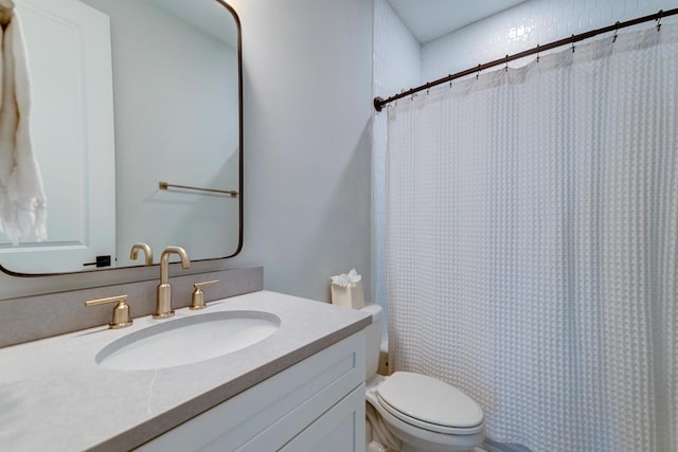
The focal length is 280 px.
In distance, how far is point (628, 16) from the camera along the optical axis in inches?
64.6

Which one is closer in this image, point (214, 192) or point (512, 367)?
point (214, 192)

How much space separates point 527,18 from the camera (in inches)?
76.7

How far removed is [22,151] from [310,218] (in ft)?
3.32

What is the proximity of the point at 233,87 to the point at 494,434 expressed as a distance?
74.5 inches

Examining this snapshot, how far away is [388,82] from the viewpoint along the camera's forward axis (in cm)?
204

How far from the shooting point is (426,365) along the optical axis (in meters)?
1.54

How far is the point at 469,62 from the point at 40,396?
2738 mm

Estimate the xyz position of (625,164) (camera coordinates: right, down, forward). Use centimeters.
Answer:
(108, -23, 106)

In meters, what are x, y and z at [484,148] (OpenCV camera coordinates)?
(0.71, -0.38, 1.38)

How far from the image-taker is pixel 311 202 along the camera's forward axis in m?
1.43

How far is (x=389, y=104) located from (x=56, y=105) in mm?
1563

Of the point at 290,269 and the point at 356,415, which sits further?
the point at 290,269

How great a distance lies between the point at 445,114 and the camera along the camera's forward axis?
1.50 metres

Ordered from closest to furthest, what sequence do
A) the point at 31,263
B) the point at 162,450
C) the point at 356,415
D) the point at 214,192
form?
the point at 162,450 < the point at 31,263 < the point at 356,415 < the point at 214,192

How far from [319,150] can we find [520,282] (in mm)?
1147

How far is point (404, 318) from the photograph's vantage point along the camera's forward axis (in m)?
1.64

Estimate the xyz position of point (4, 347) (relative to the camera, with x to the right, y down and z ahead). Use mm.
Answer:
(-723, 264, 610)

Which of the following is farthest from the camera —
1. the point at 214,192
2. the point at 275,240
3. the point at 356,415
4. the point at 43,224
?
the point at 275,240

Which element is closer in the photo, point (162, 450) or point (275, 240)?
point (162, 450)

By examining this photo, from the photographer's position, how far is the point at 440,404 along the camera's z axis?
3.82ft

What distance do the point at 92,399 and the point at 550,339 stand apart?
1508mm

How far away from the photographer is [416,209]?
159 cm
